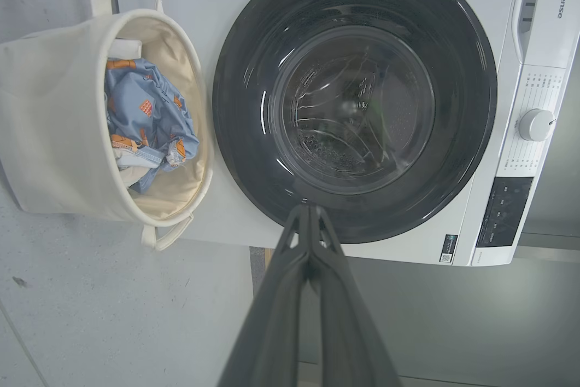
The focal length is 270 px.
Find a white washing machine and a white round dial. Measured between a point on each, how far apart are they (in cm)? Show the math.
White washing machine: at (462, 231), depth ~ 52.1 cm
White round dial: at (537, 123), depth ~ 42.2 cm
Gap in the image plane ~ 20.5 cm
Depth gap = 52.1 - 42.2 = 9.9 cm
Total distance = sqrt(gap in the image plane**2 + depth gap**2) = sqrt(20.5**2 + 9.9**2) = 22.8 cm
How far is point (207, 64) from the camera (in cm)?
48.9
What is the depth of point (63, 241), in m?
0.46
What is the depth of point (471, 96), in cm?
41.2
